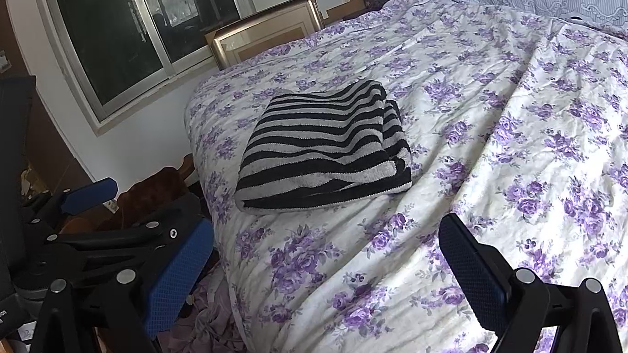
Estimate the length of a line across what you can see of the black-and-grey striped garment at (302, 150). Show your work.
Real size ≈ 19.1 cm
Edge pixels: (240, 162), (404, 132)
Size in the image = √((404 − 240)² + (162 − 132)²) = 167 px
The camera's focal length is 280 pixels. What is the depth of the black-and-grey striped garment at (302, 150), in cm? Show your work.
Depth = focal length × real size ÷ size in the image = 280 × 19.1 ÷ 167 = 32.0 cm
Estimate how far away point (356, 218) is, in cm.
27.6
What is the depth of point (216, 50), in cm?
142.3
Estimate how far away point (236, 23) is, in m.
1.458
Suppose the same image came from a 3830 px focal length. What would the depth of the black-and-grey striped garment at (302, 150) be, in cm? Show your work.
Depth = focal length × real size ÷ size in the image = 3830 × 19.1 ÷ 167 = 438.0 cm
